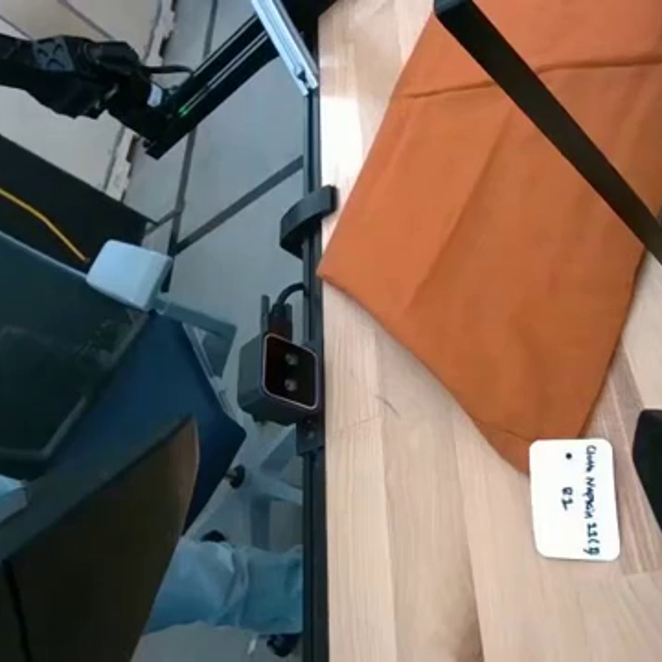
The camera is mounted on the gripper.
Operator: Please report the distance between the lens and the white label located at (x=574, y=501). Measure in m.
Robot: Around 0.250 m
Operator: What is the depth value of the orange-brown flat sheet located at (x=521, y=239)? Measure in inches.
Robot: Around 12.7 in
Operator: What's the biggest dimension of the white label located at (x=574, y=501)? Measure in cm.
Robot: Around 4.9 cm
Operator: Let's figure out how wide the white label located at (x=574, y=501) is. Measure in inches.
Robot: Around 1.4 in
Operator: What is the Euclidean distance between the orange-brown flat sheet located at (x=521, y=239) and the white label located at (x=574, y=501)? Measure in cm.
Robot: Around 14.2 cm
